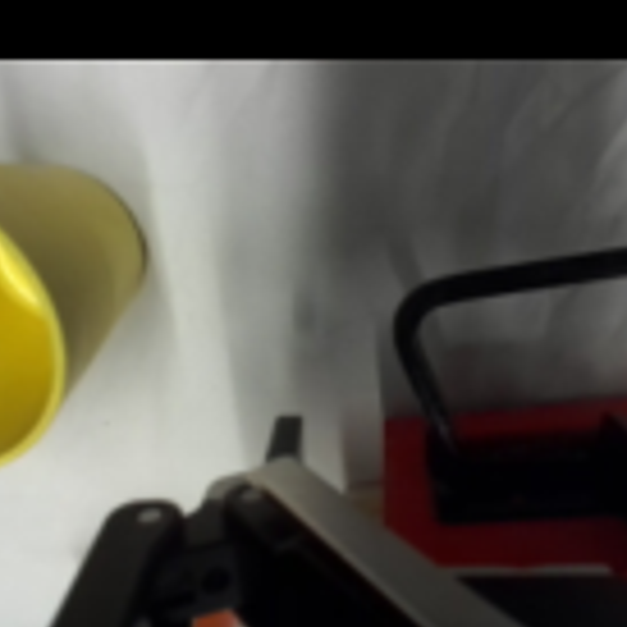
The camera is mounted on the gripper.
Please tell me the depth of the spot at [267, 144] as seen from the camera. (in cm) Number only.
19.1
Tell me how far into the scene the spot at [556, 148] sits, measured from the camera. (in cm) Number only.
18.3
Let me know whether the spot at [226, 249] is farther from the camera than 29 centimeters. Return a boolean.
False
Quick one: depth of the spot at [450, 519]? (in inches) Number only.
6.1
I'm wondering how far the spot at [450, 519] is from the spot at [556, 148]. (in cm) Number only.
12.5
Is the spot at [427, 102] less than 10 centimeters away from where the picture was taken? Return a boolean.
False
